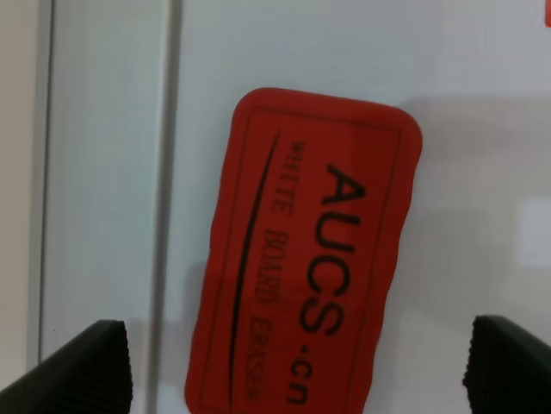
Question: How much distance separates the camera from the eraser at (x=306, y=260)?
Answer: approx. 145 millimetres

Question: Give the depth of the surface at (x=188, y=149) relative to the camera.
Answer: approx. 163 millimetres

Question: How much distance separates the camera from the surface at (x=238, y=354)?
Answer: approx. 151 millimetres

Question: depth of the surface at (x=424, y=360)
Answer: approx. 152 millimetres

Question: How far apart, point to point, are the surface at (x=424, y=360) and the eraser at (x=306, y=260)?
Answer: approx. 46 millimetres

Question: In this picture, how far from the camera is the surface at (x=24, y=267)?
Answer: approx. 172 millimetres

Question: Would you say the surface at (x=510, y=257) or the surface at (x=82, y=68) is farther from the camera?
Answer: the surface at (x=82, y=68)

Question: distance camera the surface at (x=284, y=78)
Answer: approx. 154 millimetres

